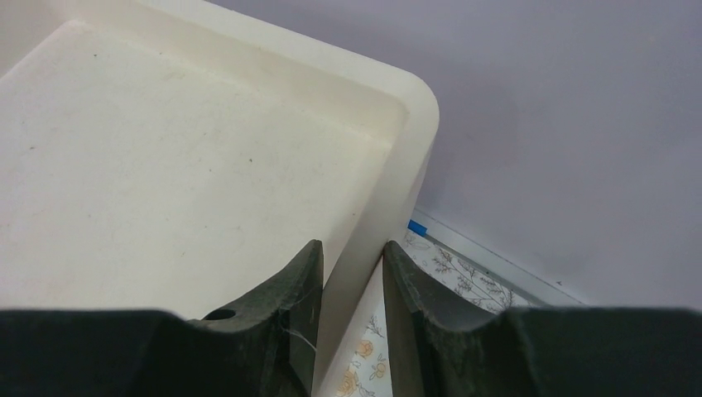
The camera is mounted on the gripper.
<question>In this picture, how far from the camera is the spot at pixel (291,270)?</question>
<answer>106mm</answer>
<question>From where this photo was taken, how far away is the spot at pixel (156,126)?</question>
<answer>202mm</answer>
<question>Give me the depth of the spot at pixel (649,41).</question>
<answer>160mm</answer>
